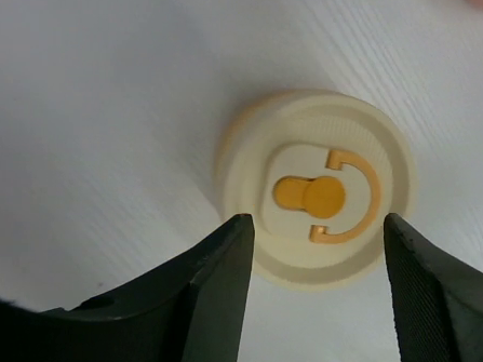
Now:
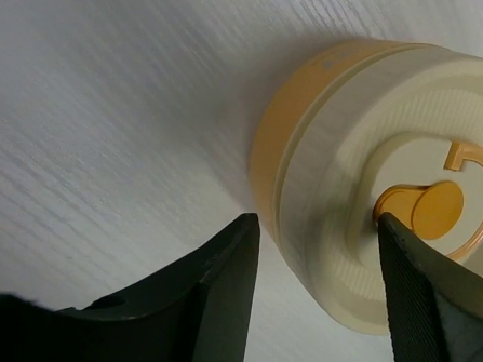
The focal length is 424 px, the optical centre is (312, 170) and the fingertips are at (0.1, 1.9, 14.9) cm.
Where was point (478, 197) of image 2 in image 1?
[358, 191]
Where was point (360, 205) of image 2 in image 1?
[262, 189]
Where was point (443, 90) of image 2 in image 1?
[316, 115]
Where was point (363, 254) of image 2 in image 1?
[268, 224]
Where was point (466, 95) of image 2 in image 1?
[336, 119]
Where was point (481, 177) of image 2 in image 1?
[358, 177]
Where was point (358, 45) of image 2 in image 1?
[276, 93]
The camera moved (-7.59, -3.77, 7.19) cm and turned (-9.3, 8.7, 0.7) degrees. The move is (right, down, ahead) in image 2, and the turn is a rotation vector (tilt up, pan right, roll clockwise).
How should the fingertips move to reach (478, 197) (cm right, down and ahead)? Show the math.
Same point in image 1: (358, 191)
Lens distortion: small
Corrected for the turn = (358, 191) rotated by (9.3, -8.7, -0.7) degrees = (293, 122)
Shift in x = 293 - 478 = -185 px
Pixels from centre = 293 - 312 = -19 px
Depth = (focal length * move right - pixels from centre * move ahead) / shift = (424 * (-7.59) - (-19) * 7.19) / (-185) = (-3218.16 - (-136.61)) / (-185) = -3081.55 / (-185) = 16.7 cm
Right of the camera = (x - centre x) * depth / focal length = (478 - 312) * 16.7 / 424 = 6.5 cm
Down from the camera = (y - centre y) * depth / focal length = (197 - 170) * 16.7 / 424 = 1.1 cm
From the fingertips = (right, down, depth) - fingertips = (6.5, 1.1, 16.7) - (0.1, 1.9, 14.9) = (6.4, -0.8, 1.8) cm
Is that point where the fingertips would close? no
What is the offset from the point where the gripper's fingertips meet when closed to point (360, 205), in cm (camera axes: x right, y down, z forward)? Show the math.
Same point in image 1: (262, 189)
Lens distortion: small
Corrected for the turn = (262, 189) rotated by (9.3, -8.7, -0.7) degrees = (194, 120)
Shift in x = 194 - 360 = -166 px
Pixels from centre = 194 - 312 = -118 px
Depth = (focal length * move right - pixels from centre * move ahead) / shift = (424 * (-7.59) - (-118) * 7.19) / (-166) = (-3218.16 - (-848.42)) / (-166) = -2369.74 / (-166) = 14.3 cm
Right of the camera = (x - centre x) * depth / focal length = (360 - 312) * 14.3 / 424 = 1.6 cm
Down from the camera = (y - centre y) * depth / focal length = (205 - 170) * 14.3 / 424 = 1.2 cm
From the fingertips = (right, down, depth) - fingertips = (1.6, 1.2, 14.3) - (0.1, 1.9, 14.9) = (1.5, -0.7, -0.6) cm
Is that point where the fingertips would close? yes
